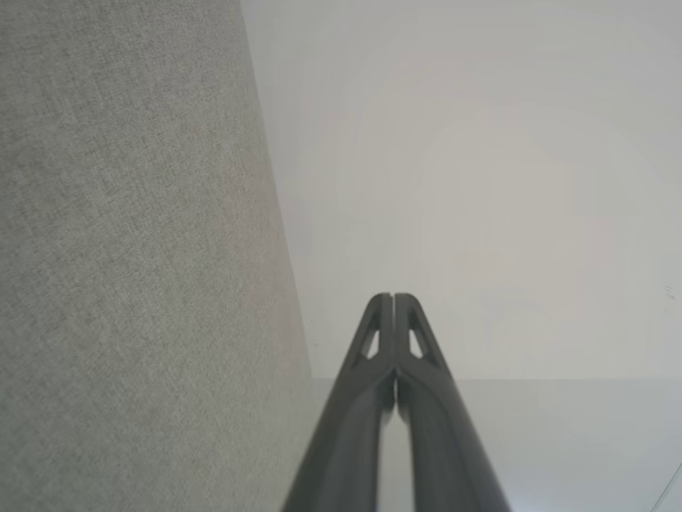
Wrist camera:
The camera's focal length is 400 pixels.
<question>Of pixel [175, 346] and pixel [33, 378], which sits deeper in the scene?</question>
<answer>Pixel [175, 346].</answer>
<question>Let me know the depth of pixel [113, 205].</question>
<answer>Approximately 19 centimeters.</answer>
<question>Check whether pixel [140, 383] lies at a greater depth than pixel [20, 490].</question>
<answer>Yes</answer>
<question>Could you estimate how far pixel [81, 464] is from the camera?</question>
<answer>18 centimeters.</answer>
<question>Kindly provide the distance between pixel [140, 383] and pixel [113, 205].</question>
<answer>Best guess: 9 centimeters.</answer>
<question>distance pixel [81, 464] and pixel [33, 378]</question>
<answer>About 5 centimeters.</answer>
